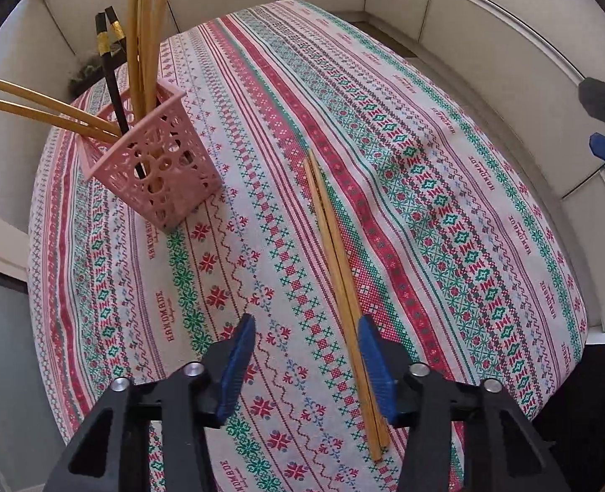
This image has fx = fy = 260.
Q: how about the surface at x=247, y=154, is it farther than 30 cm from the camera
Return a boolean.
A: false
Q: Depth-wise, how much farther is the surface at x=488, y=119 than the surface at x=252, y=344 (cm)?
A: 50.4
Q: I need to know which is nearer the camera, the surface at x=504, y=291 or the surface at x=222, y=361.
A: surface at x=222, y=361
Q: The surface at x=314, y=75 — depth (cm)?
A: 26.3
